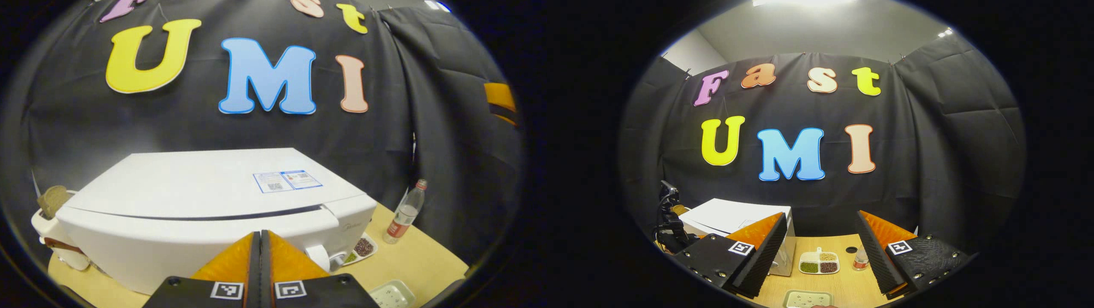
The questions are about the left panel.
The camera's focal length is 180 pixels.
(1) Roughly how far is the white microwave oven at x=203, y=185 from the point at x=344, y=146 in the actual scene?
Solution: 676 mm
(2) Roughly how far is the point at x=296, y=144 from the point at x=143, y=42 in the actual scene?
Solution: 747 mm
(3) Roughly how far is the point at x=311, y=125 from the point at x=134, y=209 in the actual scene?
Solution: 664 mm
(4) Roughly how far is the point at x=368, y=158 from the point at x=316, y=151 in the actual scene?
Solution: 311 mm
